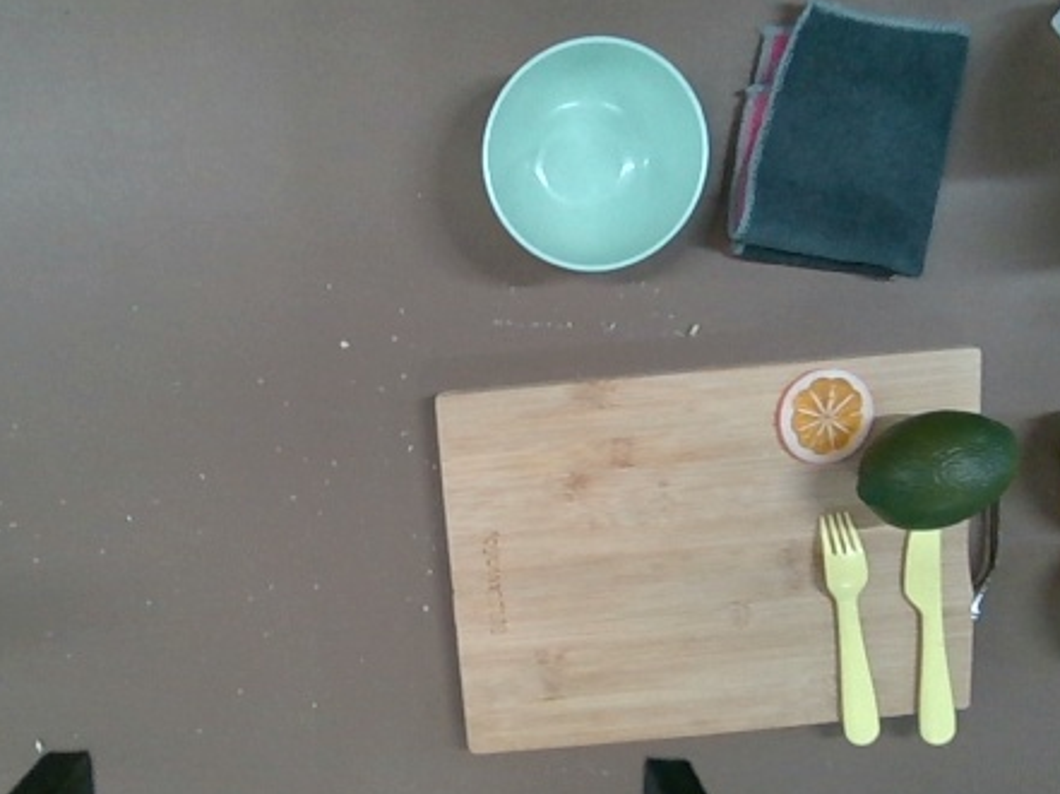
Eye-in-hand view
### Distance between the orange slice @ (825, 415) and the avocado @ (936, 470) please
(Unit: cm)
7.1

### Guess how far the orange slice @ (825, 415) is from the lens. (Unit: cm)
55.4

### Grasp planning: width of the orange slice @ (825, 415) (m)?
0.058

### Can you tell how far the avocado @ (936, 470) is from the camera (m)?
0.506

